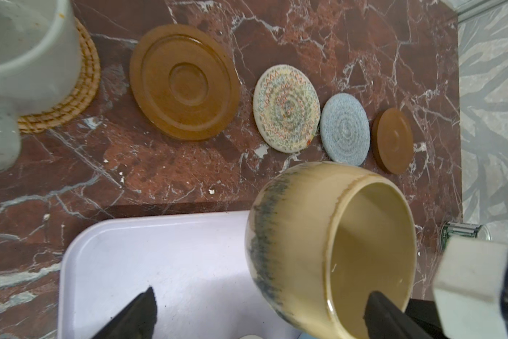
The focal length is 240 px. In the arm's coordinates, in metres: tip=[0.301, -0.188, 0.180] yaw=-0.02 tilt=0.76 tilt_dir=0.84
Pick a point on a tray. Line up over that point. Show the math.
Tray: at (158, 252)
Where the gripper would land: (168, 235)
Gap right in the picture ≈ -0.009 m
Gap up in the picture ≈ -0.014 m
Picture right, in the arm's axes = (cos(yaw), sin(yaw)) = (cos(-0.02), sin(-0.02)) = (1.000, -0.020)
Picture up, in the arm's axes = (-sin(yaw), cos(yaw)) = (0.020, 1.000)
Move = gap right * picture right + gap up * picture up = -0.009 * (1.000, -0.020) + (-0.014) * (0.020, 1.000) = (-0.009, -0.014) m
Goal = tip + move = (0.301, -0.188) + (-0.009, -0.014) = (0.292, -0.202) m
Distance to move = sqrt((-0.009)^2 + (-0.014)^2) = 0.017 m
Lined up to begin with (within 0.02 m)? 0.017 < 0.02, so yes
